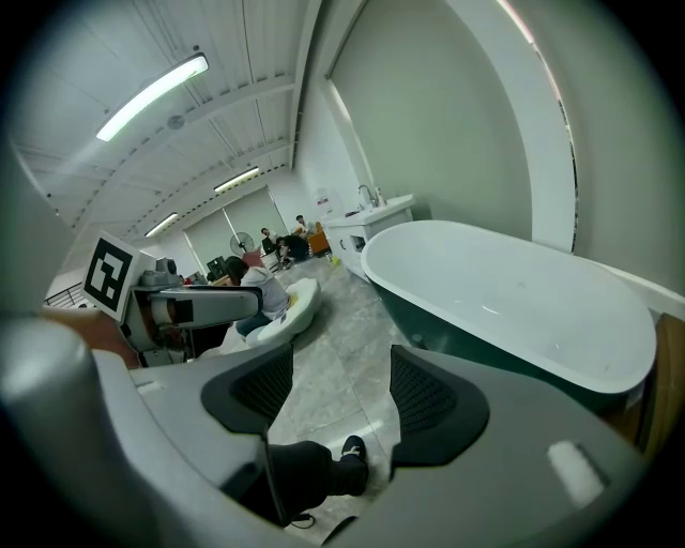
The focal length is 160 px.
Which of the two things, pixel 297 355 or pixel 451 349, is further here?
pixel 297 355

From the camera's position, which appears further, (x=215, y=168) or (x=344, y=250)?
(x=215, y=168)

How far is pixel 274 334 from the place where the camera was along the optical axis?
46.31 inches

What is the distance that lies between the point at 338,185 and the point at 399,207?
4.826 feet

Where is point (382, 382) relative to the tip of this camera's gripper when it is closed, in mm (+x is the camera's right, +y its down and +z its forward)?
(229, 595, 680)

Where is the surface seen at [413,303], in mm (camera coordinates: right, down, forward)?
(221, 111, 478)

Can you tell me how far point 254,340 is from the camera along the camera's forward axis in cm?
121.9

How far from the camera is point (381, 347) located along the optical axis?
101.5 cm

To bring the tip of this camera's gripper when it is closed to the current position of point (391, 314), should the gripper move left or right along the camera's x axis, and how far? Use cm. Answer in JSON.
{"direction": "right", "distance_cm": 22.9}

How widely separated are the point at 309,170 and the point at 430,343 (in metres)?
3.755

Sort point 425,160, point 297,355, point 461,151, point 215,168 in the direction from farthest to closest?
1. point 215,168
2. point 297,355
3. point 425,160
4. point 461,151

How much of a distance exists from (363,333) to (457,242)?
2.999 ft

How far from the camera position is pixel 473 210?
0.857 m

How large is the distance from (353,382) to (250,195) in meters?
5.934

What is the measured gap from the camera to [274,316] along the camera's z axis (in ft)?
4.673

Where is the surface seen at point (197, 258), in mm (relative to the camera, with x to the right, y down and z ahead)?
(-5138, -337, 4549)

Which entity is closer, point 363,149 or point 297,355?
point 297,355

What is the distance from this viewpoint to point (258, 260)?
246.8 centimetres

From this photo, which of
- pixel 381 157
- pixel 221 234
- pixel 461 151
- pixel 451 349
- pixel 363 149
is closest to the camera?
pixel 451 349

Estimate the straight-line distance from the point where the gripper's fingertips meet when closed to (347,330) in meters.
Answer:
1.265

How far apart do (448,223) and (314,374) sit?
132.9 cm

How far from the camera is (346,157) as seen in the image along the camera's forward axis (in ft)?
5.557

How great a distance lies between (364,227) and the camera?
1087 mm

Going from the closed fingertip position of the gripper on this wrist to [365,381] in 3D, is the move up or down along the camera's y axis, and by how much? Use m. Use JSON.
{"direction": "down", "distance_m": 0.615}

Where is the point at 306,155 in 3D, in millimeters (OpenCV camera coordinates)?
(-770, -2365, 2956)

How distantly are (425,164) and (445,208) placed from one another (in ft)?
1.208

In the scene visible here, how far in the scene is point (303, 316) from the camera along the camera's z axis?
1.286m
